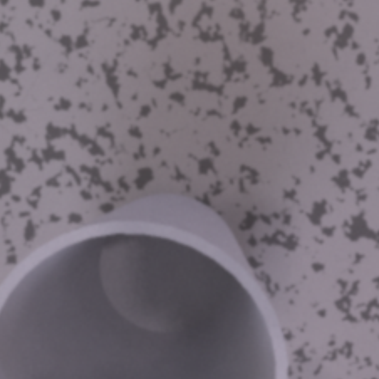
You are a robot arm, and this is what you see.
How much distance lies between the spot at (x=20, y=79) and the cup at (x=134, y=361), point to point in millimeters?

107mm.

The cup at (x=134, y=361) is how far from the camera in millimeters?

280mm.

Say the depth of the spot at (x=20, y=79). I need it in millimeters.

294mm.

distance camera the spot at (x=96, y=366)
I need it in millimeters.

265mm.

Tell me the distance from the viewpoint to the spot at (x=197, y=116). I need it in millimeters.

293mm.

camera to the spot at (x=217, y=321) distance pls
I need it in millimeters.

292mm.

